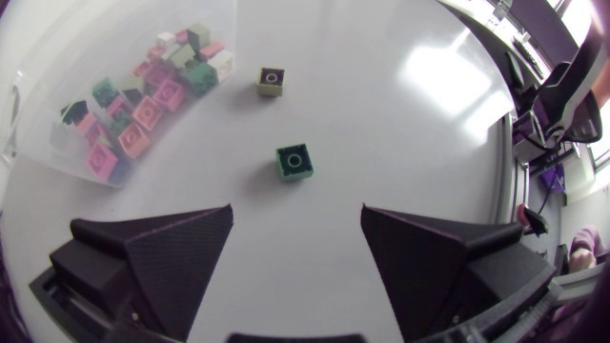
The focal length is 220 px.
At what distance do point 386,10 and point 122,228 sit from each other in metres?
0.589

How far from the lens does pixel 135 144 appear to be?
0.192 meters

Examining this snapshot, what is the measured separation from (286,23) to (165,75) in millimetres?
251

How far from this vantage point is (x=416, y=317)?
0.055 metres

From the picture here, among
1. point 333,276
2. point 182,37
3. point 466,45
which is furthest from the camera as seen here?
point 466,45

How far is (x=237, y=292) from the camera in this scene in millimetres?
178

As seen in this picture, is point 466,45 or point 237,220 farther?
point 466,45

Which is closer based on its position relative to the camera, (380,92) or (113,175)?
(113,175)

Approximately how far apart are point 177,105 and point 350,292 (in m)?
0.284

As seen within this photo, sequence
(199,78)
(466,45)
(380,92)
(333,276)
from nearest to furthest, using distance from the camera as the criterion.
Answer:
1. (333,276)
2. (199,78)
3. (380,92)
4. (466,45)

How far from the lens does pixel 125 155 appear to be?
0.182 meters

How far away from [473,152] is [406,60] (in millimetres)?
200

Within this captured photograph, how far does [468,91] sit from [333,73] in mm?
302

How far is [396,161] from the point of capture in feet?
0.810

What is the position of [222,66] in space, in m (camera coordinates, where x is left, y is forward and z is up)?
(0.095, 0.251, 0.115)

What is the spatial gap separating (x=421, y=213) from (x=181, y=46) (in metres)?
0.319

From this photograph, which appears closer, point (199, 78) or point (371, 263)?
point (371, 263)

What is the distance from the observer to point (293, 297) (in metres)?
0.181

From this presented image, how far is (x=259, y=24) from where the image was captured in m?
0.328

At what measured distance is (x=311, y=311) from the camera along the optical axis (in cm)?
17.6

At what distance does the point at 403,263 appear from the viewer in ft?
0.233

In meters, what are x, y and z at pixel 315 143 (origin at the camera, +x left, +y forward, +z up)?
(-0.023, 0.247, 0.014)

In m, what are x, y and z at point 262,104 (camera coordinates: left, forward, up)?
(0.042, 0.261, 0.064)
